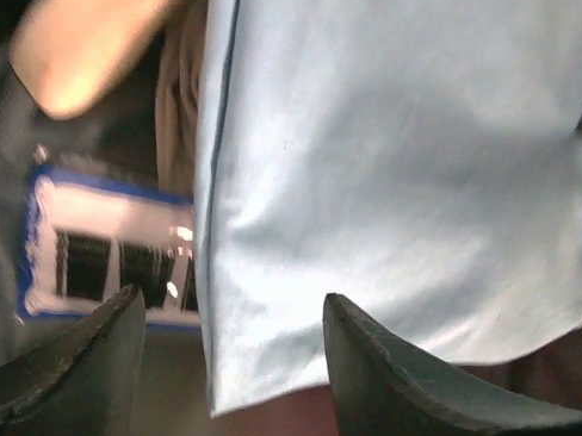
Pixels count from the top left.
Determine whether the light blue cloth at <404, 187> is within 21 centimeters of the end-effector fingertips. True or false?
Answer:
True.
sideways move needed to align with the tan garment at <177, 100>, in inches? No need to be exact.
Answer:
1 inch left.
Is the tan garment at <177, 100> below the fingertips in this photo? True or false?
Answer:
False.
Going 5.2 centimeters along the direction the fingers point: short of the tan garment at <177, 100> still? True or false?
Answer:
True.
